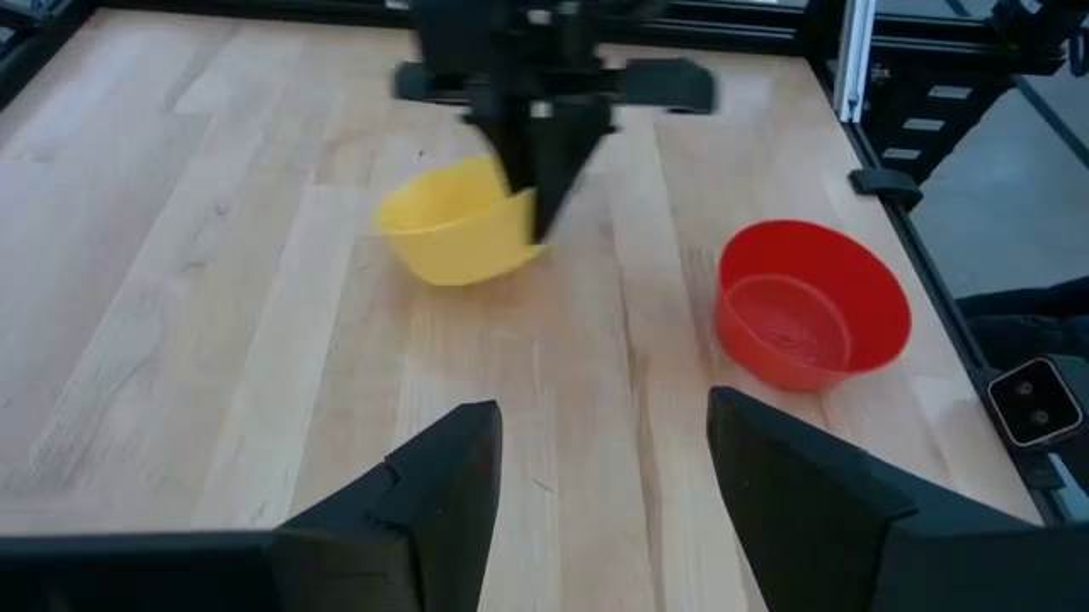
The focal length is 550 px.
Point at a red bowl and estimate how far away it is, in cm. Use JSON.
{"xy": [810, 305], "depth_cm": 38.7}
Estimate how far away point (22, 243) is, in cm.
36.5
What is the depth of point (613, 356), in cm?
35.3
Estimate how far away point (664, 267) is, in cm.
39.9
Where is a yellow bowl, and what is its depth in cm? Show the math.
Pixel: (436, 243)
Edge pixels: (393, 247), (531, 199)
Apparent size = √((531 - 393)² + (247 - 199)²) = 146 px
Physical size ≈ 8.6 cm
Depth = focal length · physical size / apparent size = 550 · 8.6 / 146 = 32.4 cm
